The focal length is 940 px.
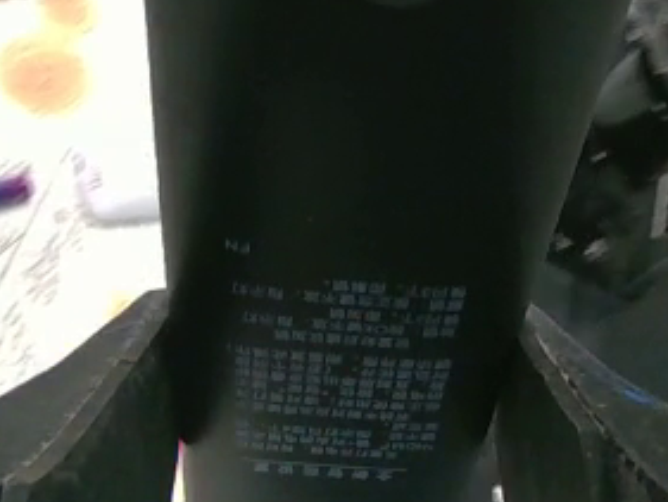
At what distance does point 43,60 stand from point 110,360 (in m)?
0.34

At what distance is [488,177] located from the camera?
9.8cm

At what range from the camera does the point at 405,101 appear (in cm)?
9.1

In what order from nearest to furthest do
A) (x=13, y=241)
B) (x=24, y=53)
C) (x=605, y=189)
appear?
(x=13, y=241), (x=24, y=53), (x=605, y=189)

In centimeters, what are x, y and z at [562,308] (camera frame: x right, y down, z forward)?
(11.7, 2.9, 47.7)

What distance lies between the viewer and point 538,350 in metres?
0.12

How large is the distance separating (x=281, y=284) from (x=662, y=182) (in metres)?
0.46

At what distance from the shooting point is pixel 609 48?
92 mm

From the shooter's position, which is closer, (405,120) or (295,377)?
(405,120)

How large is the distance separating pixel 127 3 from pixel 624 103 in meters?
0.26

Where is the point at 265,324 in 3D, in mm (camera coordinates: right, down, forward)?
(-8, 9, 113)

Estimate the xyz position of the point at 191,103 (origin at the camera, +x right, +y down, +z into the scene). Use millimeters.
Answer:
(-14, -15, 94)

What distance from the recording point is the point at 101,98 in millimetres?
426

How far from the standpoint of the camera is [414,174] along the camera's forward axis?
0.10 meters

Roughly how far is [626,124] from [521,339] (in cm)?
39.9

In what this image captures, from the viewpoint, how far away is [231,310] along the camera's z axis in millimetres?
113

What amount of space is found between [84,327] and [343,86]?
0.31 meters

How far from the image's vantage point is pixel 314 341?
4.51 inches

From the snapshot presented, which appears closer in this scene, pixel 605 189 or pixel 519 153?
pixel 519 153

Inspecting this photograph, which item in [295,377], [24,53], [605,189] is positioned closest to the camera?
[295,377]

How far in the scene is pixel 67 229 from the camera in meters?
0.39

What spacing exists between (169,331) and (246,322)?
1.5 centimetres

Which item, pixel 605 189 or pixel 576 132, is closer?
pixel 576 132
